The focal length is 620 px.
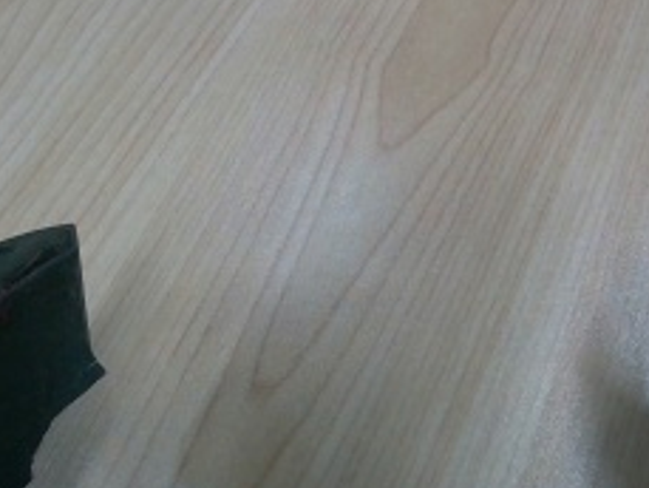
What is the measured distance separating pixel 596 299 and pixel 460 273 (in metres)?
0.025

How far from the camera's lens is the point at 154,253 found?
13.4 centimetres

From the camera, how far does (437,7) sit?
0.158 meters

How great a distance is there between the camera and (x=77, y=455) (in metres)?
0.114

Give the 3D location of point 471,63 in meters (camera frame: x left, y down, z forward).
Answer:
(-0.035, -0.043, 0.146)

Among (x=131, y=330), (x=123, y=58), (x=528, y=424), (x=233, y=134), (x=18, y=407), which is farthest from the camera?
(x=123, y=58)

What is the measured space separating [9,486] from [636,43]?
0.492ft

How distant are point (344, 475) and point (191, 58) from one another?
11.2cm

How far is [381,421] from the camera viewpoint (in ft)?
0.357

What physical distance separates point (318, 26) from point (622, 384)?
11.1 centimetres

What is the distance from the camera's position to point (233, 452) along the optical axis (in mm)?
110

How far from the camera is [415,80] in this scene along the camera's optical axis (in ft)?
0.480

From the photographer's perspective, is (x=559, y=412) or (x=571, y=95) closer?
(x=559, y=412)

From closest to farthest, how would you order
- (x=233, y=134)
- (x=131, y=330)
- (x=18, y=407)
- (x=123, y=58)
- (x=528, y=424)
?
(x=18, y=407) < (x=528, y=424) < (x=131, y=330) < (x=233, y=134) < (x=123, y=58)

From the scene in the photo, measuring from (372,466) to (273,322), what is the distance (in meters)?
0.033

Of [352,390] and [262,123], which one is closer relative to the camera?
[352,390]

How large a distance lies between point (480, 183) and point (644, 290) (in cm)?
3.8

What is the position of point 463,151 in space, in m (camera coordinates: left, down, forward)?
(-0.030, -0.020, 0.134)

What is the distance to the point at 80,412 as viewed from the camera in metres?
0.118

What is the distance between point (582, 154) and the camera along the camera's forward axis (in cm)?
12.9

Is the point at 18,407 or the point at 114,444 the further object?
the point at 114,444

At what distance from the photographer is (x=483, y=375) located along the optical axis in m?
0.110

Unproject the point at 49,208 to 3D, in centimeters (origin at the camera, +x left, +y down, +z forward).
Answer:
(6.5, -0.8, 14.5)
